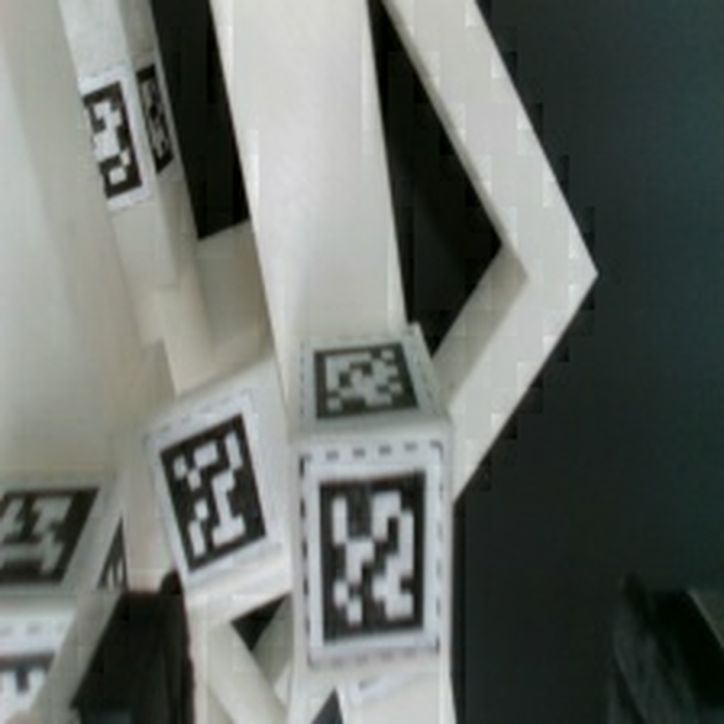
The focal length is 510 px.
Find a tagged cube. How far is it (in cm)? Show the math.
Location: (373, 441)
Endpoints: (298, 502), (447, 502)
Apparent span = 447 − 298 = 149 px
True span ≈ 2.5 cm
Distance from the camera = focal length × true span / apparent span = 510 × 2.5 / 149 = 8.6 cm
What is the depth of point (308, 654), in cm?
9.0
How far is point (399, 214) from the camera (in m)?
0.199
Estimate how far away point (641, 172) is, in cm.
21.1
